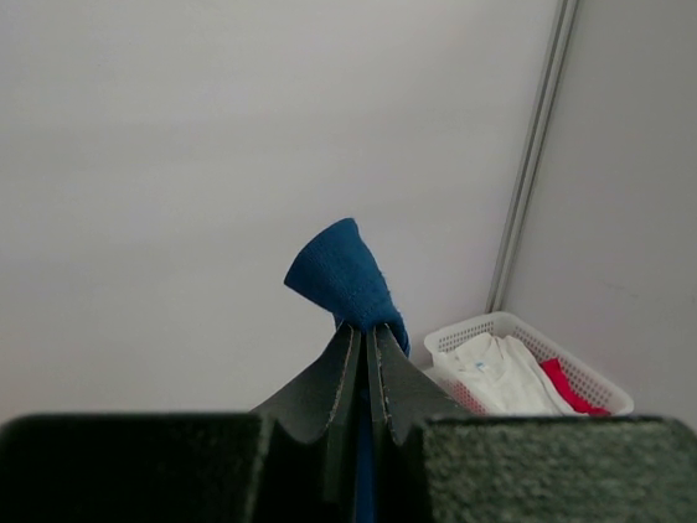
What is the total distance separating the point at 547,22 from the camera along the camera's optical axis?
2.779 ft

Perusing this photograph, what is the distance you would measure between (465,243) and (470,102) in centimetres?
28.8

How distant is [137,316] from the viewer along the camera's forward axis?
695 mm

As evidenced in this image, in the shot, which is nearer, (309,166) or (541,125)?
(309,166)

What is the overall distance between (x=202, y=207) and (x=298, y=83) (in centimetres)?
21.3

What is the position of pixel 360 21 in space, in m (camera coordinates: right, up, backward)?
(0.017, 0.330, -0.671)

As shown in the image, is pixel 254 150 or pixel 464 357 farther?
pixel 464 357

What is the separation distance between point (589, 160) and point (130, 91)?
0.76 meters

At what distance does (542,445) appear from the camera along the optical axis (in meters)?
0.03

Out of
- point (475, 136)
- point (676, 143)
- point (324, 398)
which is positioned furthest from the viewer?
point (475, 136)

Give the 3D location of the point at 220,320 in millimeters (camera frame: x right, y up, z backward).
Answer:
(-200, -92, -769)

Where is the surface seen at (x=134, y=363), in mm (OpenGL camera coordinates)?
(-316, -151, -727)

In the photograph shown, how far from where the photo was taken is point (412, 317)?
1.01m

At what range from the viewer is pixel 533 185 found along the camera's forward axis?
99.3cm

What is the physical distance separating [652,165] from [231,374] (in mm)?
787

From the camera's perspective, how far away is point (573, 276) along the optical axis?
0.95 m

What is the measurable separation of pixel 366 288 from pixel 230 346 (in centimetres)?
70.5

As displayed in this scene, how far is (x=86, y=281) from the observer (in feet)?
2.09

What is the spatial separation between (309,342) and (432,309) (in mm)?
291

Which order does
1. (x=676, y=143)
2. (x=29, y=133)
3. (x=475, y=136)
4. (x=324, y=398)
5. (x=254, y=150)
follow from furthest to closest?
(x=475, y=136) → (x=676, y=143) → (x=254, y=150) → (x=29, y=133) → (x=324, y=398)

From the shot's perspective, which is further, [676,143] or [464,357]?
[464,357]

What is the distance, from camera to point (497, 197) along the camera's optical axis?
983 millimetres

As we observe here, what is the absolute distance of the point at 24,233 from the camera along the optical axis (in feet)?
1.89
